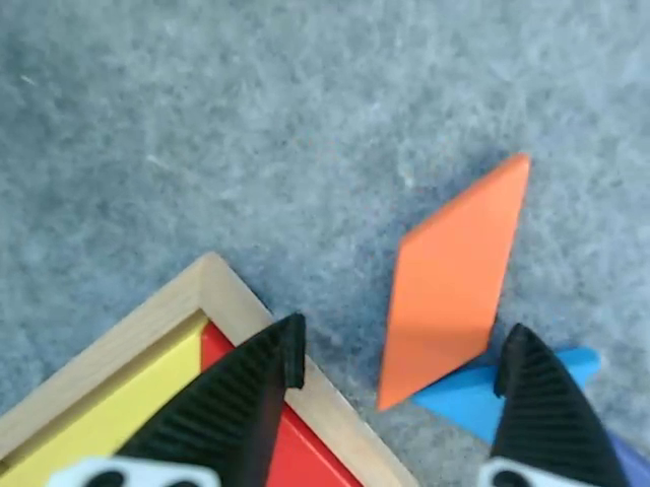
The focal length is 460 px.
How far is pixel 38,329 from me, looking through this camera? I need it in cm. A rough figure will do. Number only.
14
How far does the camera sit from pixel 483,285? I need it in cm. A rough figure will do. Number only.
11
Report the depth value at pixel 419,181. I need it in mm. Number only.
111
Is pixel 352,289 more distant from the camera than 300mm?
No
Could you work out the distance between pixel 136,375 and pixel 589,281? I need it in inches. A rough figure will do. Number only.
5
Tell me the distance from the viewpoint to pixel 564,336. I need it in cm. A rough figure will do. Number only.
12
